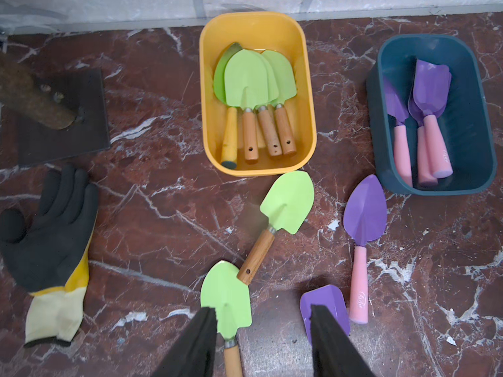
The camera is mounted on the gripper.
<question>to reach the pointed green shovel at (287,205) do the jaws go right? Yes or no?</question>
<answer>Yes.</answer>
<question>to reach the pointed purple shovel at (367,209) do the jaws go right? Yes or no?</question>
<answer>Yes.</answer>
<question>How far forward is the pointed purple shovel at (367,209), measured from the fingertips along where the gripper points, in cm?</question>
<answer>Roughly 25.9 cm.</answer>
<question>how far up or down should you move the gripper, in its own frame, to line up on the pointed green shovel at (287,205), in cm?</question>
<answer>The gripper should go 10.1 cm down.</answer>
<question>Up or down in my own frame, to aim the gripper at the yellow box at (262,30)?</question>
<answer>Move up.</answer>
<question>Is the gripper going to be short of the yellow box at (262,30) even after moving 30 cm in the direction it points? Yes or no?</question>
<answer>Yes.</answer>
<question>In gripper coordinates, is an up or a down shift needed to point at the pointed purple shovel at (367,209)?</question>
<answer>Move the gripper down.</answer>
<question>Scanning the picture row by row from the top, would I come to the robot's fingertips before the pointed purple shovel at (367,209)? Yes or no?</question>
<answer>No.</answer>
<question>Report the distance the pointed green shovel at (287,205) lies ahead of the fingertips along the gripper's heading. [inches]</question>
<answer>10.3 in ahead.</answer>
